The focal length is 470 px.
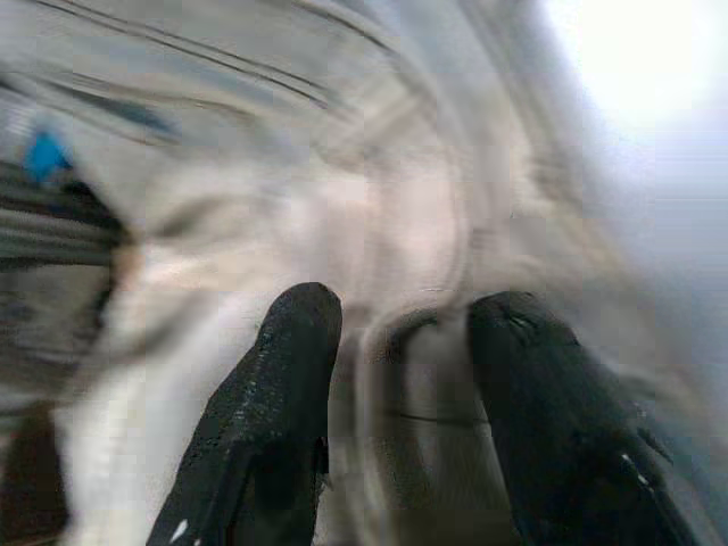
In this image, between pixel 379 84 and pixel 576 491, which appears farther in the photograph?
pixel 379 84

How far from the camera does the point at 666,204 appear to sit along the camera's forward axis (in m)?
0.097

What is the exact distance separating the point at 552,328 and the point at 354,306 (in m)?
0.047

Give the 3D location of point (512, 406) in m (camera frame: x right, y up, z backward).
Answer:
(0.023, -0.021, -0.073)

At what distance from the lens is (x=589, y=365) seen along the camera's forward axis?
0.223 feet

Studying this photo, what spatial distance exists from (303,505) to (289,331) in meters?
0.026

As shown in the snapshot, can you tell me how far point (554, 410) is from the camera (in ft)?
0.206

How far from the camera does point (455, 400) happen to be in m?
0.094

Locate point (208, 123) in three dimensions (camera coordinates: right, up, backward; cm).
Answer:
(-5.4, 5.2, -15.6)

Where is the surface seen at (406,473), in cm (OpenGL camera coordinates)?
(0.8, -3.9, -9.2)

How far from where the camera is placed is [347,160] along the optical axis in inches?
4.99

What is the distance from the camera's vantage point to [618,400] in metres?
0.062

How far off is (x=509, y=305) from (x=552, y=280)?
23 millimetres

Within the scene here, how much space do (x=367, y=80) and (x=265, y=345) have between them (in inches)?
3.10

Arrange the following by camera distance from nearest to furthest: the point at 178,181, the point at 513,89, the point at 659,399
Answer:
1. the point at 659,399
2. the point at 513,89
3. the point at 178,181

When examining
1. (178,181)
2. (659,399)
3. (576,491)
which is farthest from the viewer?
(178,181)

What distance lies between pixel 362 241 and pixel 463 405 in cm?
4.7

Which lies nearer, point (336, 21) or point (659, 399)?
point (659, 399)

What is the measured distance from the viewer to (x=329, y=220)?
0.128 metres

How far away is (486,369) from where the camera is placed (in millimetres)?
82

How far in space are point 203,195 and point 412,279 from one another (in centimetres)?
9.8

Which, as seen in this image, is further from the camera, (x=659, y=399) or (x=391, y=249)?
(x=391, y=249)

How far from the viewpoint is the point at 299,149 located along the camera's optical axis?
138 mm
